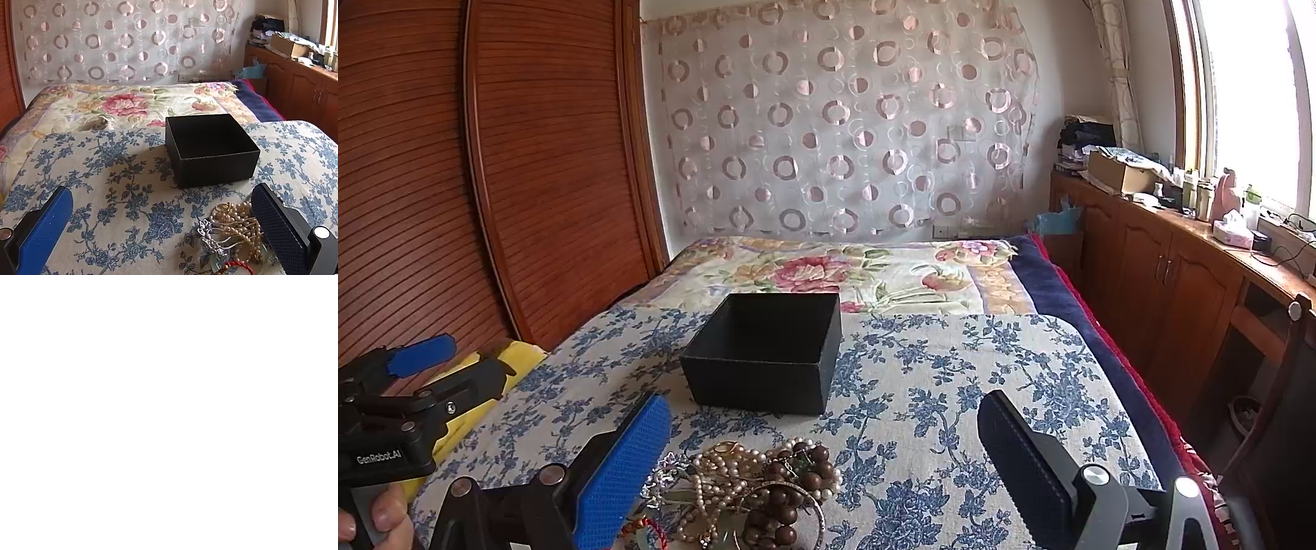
Would you say the flowered quilt at (127, 103) or the surface at (70, 240) is farther from the camera?
flowered quilt at (127, 103)
Depth reading at the blue floral cloth at (120, 204) (mm)? Just the number.
297
Out of the open black box at (211, 149) and the surface at (233, 50), which one is the farther away?
surface at (233, 50)
I'd like to know the distance between the flowered quilt at (127, 103) and the blue floral cloth at (120, 204). Report lengths in mm. Just the number.
1037
Give the 3D distance separating the open black box at (211, 149) and the surface at (195, 226). Report lengths in mm. Just the number.
165
Work out how far the surface at (35, 84) is from the camera's viewpoint. Report lengths in mm. Just the number.
1952
The surface at (70, 240) from the surface at (66, 70), distance (mm)? Just the number.
2107
How far apart are the surface at (233, 108) and the surface at (35, 84) in real space, point to point (mm)? Just the number.
1938
